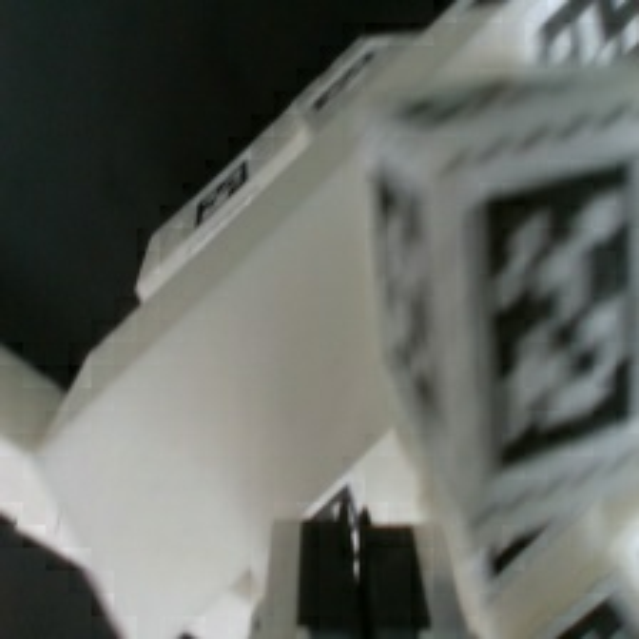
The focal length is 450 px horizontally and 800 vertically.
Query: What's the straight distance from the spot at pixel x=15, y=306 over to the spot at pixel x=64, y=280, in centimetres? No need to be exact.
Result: 2cm
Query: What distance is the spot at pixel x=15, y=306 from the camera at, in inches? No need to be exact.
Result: 7in
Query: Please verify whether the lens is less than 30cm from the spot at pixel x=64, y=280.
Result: Yes
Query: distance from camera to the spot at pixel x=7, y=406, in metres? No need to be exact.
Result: 0.18m
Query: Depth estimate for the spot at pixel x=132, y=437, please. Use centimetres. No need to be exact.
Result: 11cm
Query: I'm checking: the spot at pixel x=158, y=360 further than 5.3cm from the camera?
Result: Yes
